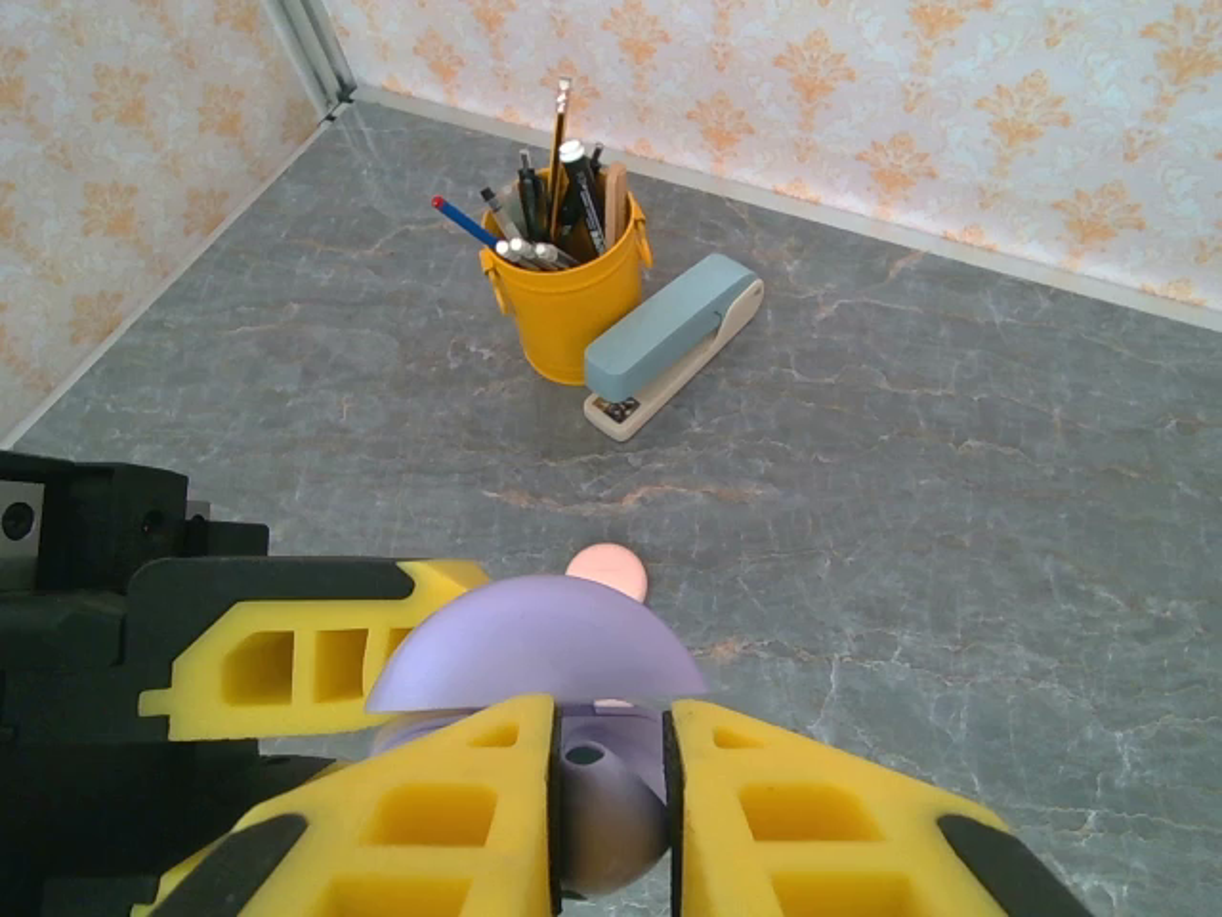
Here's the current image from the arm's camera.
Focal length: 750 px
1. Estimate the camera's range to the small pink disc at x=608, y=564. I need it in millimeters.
~440 millimeters
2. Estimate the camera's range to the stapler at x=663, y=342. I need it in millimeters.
~471 millimeters
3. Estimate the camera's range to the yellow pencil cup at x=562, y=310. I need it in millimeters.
~461 millimeters
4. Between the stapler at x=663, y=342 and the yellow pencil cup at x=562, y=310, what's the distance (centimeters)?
~6.6 centimeters
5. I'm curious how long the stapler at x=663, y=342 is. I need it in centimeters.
~14.5 centimeters
